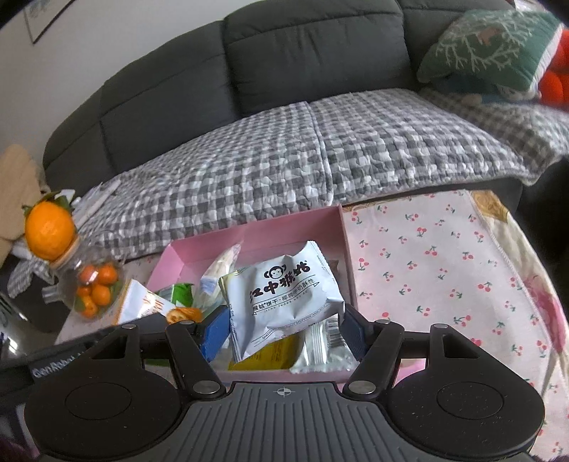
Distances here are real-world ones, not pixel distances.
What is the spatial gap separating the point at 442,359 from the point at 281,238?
0.28 m

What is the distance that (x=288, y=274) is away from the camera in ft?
0.45

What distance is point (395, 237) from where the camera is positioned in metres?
0.30

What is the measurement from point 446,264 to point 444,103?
0.53 metres

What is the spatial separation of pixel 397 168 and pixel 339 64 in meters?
0.49

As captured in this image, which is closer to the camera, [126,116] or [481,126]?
[481,126]

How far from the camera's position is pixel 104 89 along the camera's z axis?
2.633ft

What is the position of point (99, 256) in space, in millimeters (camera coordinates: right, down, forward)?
(-322, 19, 380)

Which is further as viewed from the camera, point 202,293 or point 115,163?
point 115,163

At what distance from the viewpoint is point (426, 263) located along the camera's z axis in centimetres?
25.5

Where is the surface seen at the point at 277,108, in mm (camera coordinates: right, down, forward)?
(-22, -383, 678)

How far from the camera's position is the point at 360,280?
0.27 m

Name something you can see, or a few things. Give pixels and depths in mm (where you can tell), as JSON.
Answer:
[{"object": "monkey logo", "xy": [275, 272], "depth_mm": 142}, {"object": "pink box", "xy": [270, 227], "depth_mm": 329}, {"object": "large orange", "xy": [50, 231]}, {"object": "orange-and-white packet", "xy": [142, 306], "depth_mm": 172}]

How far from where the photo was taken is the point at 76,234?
0.35 m

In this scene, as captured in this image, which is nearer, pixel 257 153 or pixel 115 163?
pixel 257 153

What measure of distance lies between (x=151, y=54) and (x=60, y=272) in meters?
0.89

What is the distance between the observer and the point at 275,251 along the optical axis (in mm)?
338

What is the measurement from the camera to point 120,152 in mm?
834
